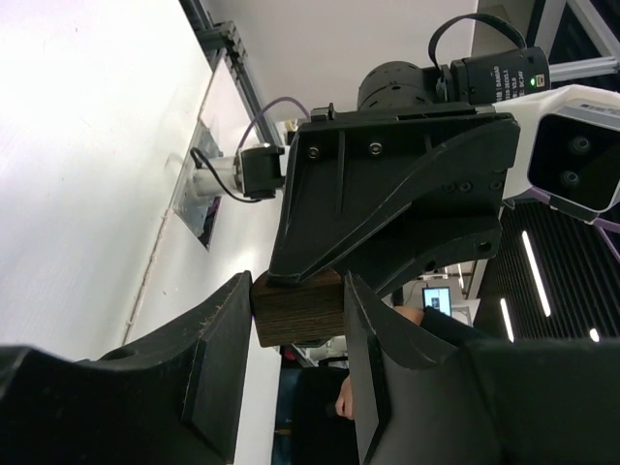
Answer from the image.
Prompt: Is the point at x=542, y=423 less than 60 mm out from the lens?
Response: Yes.

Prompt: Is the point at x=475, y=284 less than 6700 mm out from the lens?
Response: Yes.

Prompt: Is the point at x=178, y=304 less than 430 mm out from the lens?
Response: No.

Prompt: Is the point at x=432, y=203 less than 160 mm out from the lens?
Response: No.

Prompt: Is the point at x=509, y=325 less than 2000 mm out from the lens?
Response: No.

